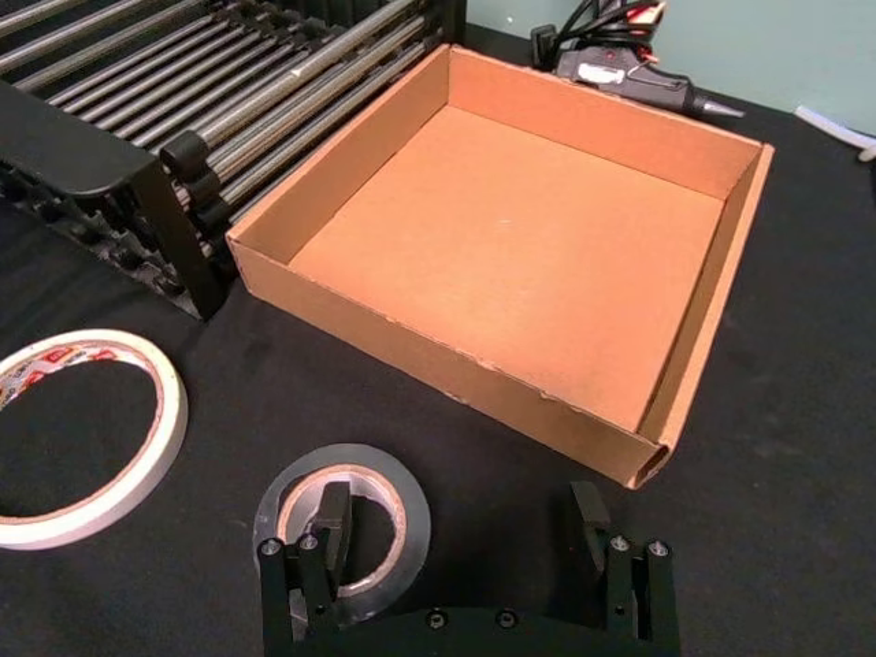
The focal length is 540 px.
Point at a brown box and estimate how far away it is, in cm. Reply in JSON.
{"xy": [524, 236], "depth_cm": 29.2}
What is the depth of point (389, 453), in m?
0.219
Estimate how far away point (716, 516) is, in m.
0.206
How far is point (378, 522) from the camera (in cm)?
20.4
